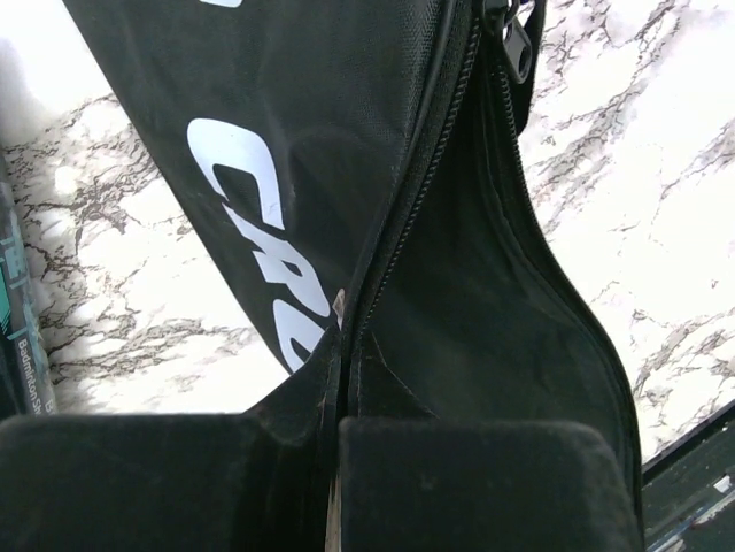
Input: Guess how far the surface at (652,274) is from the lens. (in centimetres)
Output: About 33.2 centimeters.
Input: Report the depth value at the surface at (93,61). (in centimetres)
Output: About 23.1 centimeters.
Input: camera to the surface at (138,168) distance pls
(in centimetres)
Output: About 24.5 centimeters.
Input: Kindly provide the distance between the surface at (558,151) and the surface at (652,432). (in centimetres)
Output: About 24.5 centimeters.
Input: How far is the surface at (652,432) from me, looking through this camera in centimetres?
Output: About 36.4 centimeters.
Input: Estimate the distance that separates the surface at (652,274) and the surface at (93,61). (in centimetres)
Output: About 38.4 centimeters.
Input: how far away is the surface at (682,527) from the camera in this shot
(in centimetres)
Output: About 39.1 centimeters.
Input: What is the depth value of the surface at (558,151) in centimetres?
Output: About 29.6 centimeters.
